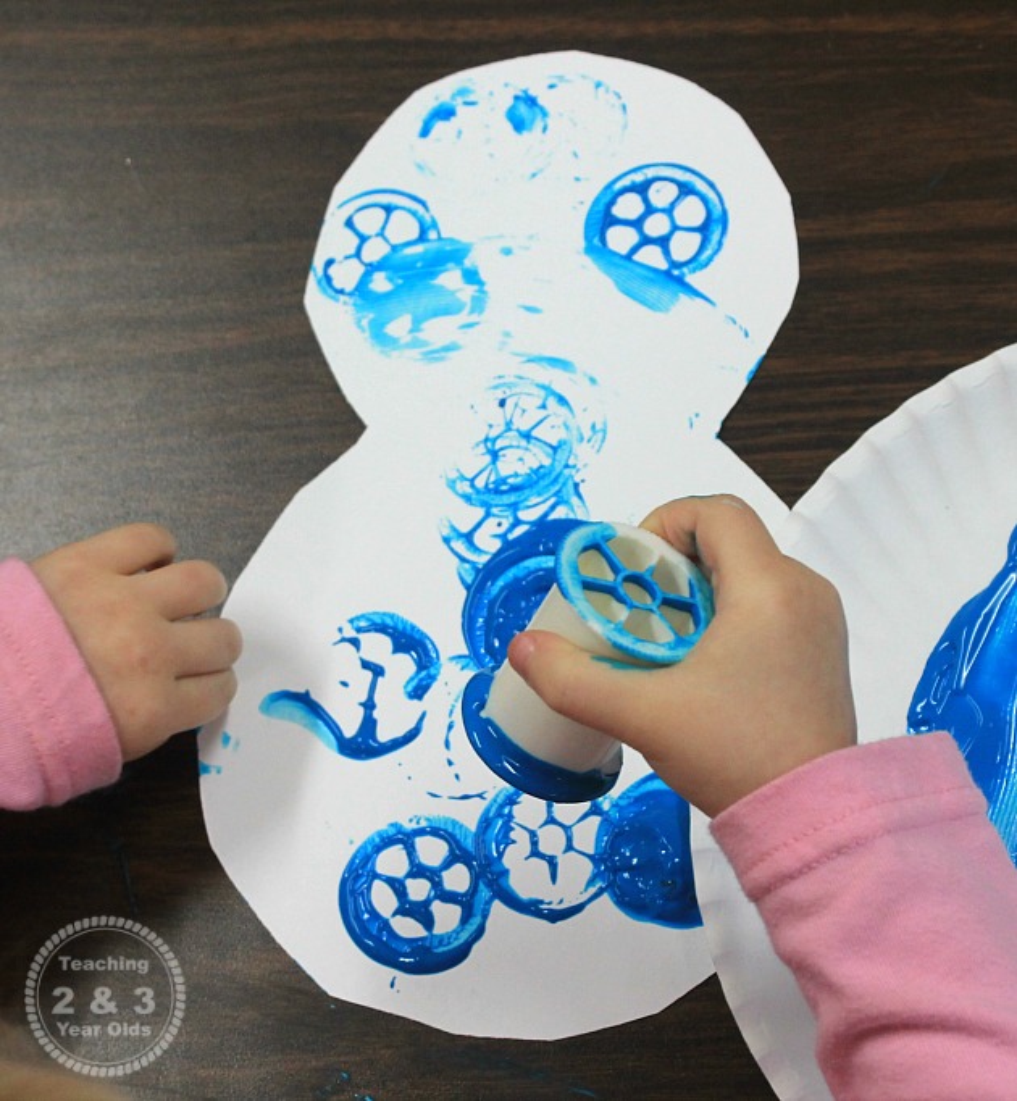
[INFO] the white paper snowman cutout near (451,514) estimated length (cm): 27
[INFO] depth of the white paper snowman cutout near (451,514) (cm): 48
